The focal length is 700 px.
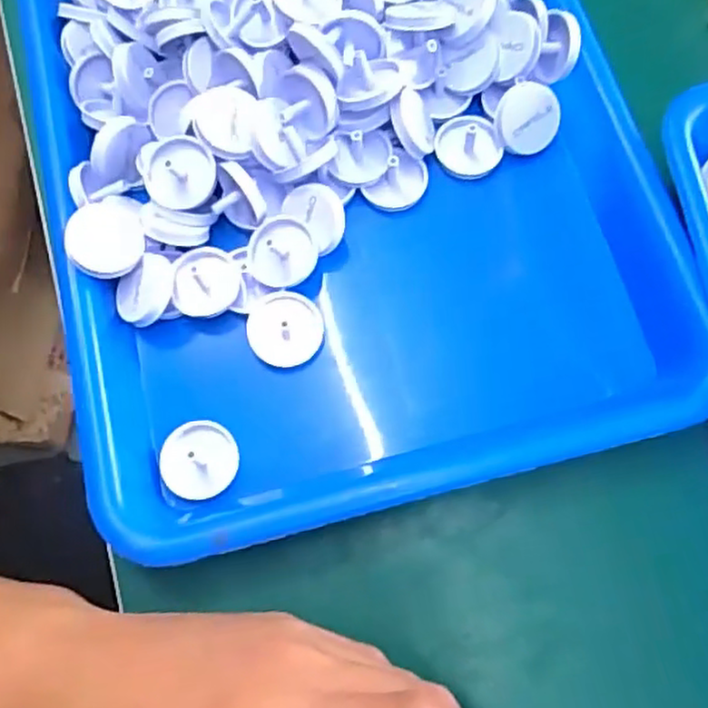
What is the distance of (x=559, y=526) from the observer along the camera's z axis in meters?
0.277

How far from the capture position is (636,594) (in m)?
0.271

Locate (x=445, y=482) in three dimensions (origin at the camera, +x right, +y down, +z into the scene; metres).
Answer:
(0.034, 0.047, 0.260)

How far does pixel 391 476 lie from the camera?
264 mm

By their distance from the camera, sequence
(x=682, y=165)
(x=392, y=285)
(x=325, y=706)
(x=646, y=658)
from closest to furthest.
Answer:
(x=325, y=706), (x=646, y=658), (x=682, y=165), (x=392, y=285)

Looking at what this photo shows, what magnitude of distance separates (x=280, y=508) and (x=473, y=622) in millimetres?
85

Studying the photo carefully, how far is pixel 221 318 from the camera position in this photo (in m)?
0.308

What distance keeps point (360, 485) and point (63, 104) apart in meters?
0.224

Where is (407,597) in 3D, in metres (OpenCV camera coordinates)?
(0.020, 0.093, 0.270)

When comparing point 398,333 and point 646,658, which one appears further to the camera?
point 398,333

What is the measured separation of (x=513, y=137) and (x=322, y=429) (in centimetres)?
15.8

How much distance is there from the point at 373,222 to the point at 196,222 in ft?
0.261

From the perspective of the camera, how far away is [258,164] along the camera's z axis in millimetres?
307

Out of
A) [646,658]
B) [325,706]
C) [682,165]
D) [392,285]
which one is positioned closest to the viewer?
[325,706]

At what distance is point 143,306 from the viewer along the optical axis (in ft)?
0.957

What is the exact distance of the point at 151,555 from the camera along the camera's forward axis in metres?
0.255

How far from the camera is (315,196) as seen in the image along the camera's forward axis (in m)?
0.303

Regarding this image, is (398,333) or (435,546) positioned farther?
(398,333)

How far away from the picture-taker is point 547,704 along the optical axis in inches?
10.18

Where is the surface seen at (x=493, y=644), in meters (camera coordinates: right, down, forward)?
(0.052, 0.109, 0.265)

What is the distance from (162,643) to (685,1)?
380mm

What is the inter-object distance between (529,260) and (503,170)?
4.4 cm

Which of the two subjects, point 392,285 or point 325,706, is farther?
point 392,285
